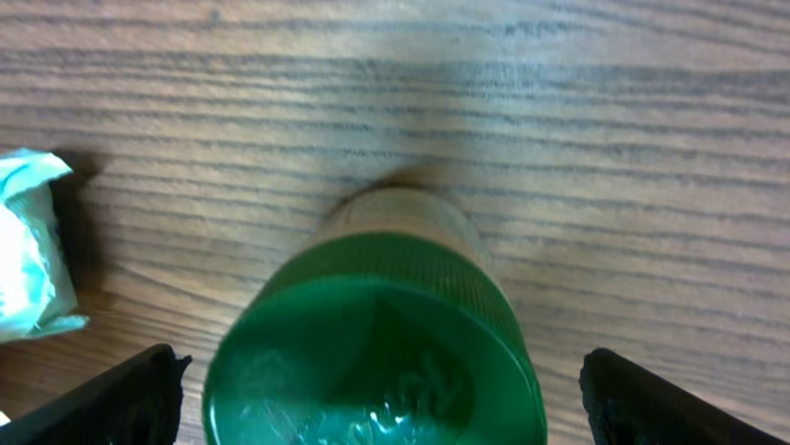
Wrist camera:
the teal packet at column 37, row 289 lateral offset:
11.9 centimetres to the left
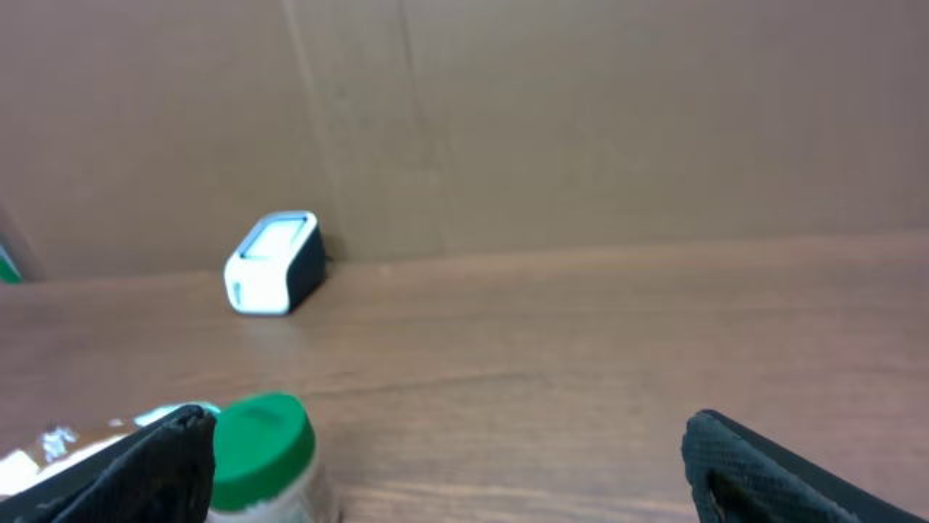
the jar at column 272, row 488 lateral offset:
9.9 centimetres to the left
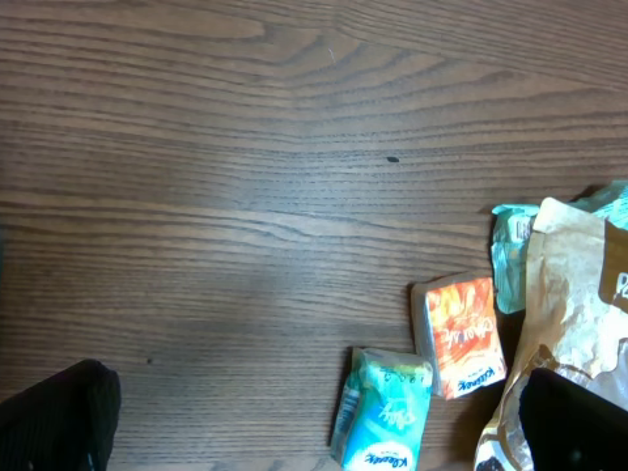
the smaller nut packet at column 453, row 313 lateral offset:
8.9 centimetres to the right
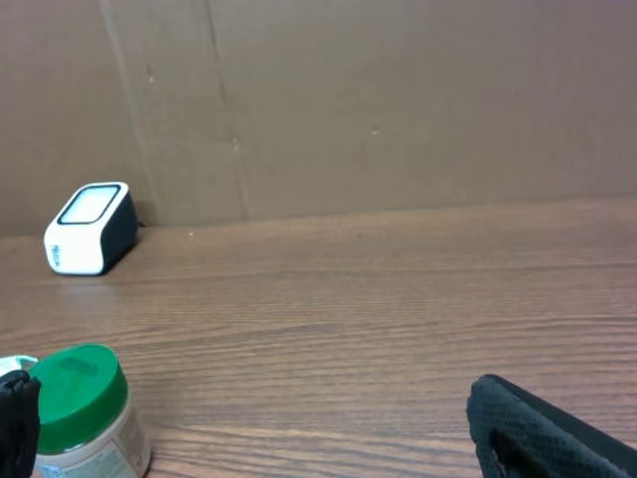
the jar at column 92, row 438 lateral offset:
9.9 centimetres to the left
